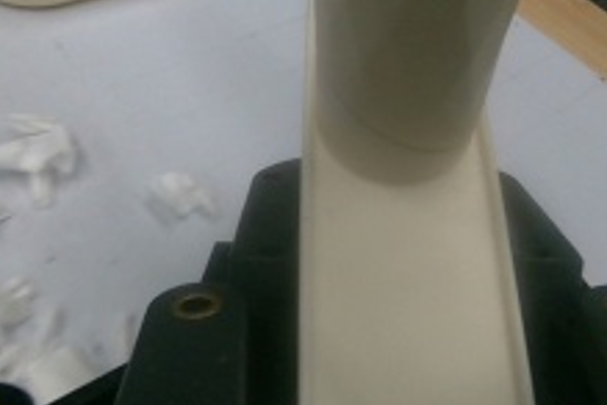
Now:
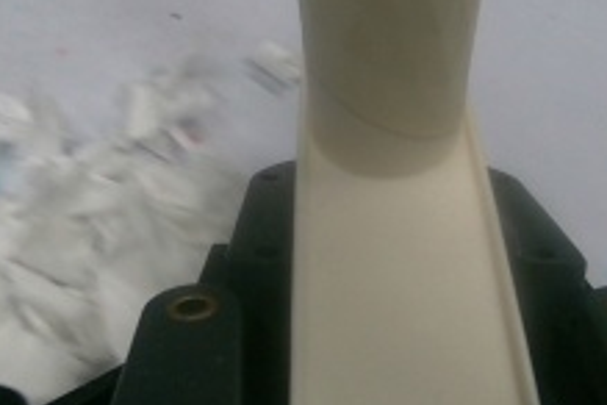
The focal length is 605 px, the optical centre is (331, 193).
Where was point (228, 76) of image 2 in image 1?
[32, 229]
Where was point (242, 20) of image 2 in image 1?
[81, 164]
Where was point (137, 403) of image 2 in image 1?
on the gripper
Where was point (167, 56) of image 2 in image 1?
out of view
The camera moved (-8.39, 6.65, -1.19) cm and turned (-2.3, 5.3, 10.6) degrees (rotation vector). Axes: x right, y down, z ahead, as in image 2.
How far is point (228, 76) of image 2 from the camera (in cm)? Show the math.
Same point in image 1: (32, 229)
Lens distortion: small
Without the rotation = (32, 229) rotated by (2.3, -5.3, -10.6) degrees = (-29, 268)
Disparity in x = -29 − 228 = -257 px
Pixels from centre = -29 − 331 = -360 px
Depth = (focal length × move right − pixels from centre × move ahead) ÷ disparity = (605 × (-8.39) − (-360) × (-1.19)) ÷ (-257) = (-5075.95 − 428.4) ÷ (-257) = -5504.35 ÷ (-257) = 21.4 cm
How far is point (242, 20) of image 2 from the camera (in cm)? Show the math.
Same point in image 1: (81, 164)
Lens distortion: small
Without the rotation = (81, 164) rotated by (2.3, -5.3, -10.6) degrees = (9, 192)
Disparity in x = 9 − 242 = -233 px
Pixels from centre = 9 − 331 = -322 px
Depth = (focal length × move right − pixels from centre × move ahead) ÷ disparity = (605 × (-8.39) − (-322) × (-1.19)) ÷ (-233) = (-5075.95 − 383.18) ÷ (-233) = -5459.13 ÷ (-233) = 23.4 cm
